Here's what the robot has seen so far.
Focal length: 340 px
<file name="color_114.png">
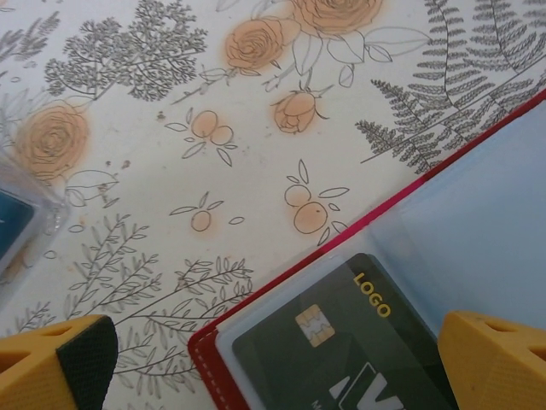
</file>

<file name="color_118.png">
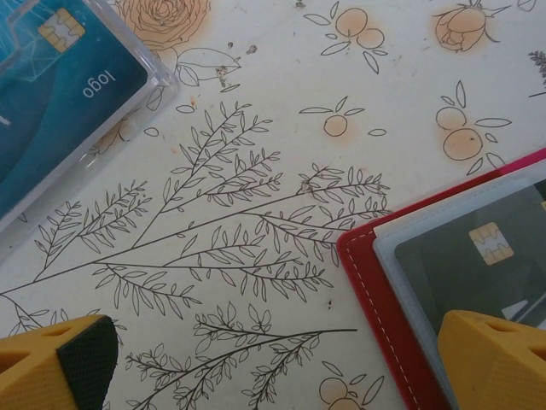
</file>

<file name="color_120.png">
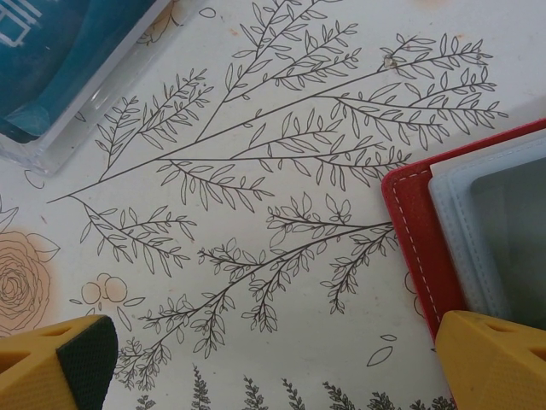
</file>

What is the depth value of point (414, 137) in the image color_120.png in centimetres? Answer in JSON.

{"result_cm": 9.9}

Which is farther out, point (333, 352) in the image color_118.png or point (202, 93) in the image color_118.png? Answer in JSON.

{"result": "point (202, 93) in the image color_118.png"}

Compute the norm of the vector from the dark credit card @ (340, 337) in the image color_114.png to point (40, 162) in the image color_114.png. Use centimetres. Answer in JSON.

{"result_cm": 15.3}

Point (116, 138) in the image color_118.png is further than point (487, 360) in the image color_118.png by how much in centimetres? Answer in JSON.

{"result_cm": 5.7}

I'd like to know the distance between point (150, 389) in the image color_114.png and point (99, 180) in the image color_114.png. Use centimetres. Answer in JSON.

{"result_cm": 8.9}

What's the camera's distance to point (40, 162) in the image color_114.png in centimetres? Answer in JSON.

{"result_cm": 15.7}

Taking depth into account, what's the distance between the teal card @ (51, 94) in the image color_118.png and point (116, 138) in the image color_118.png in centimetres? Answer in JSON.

{"result_cm": 2.6}

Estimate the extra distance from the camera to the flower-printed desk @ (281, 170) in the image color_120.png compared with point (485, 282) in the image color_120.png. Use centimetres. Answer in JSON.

{"result_cm": 2.1}

